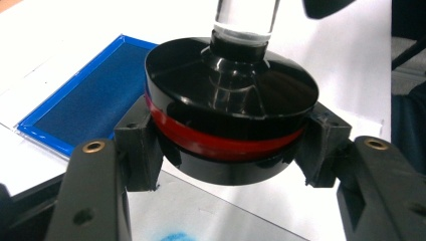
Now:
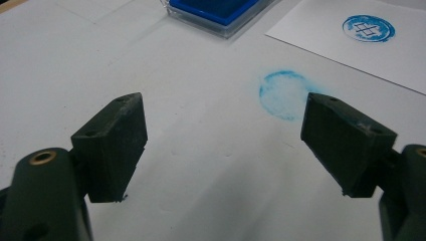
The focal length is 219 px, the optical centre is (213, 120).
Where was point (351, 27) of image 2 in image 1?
hidden
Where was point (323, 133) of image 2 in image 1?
on the gripper
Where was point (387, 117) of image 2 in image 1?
out of view
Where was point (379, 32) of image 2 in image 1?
hidden
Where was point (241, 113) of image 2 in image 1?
out of view
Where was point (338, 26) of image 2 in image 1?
hidden
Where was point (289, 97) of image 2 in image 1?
out of view
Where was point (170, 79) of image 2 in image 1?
out of view
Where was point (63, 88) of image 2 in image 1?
out of view
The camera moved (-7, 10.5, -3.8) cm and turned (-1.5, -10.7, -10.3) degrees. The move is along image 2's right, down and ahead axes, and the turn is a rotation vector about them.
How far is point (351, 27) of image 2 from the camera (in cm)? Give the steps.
In image 1: hidden, so can't triangulate
Depth ≈ 20.3 cm
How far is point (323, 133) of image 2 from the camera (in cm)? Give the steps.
In image 1: it moves with the camera, so can't triangulate
Depth ≈ 9.0 cm
